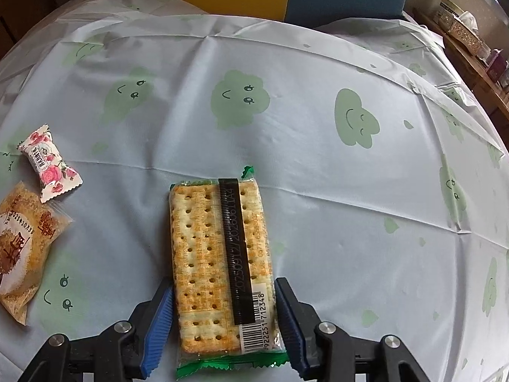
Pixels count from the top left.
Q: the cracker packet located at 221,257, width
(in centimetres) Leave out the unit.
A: 4.6
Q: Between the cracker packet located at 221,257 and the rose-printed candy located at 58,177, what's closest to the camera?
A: cracker packet
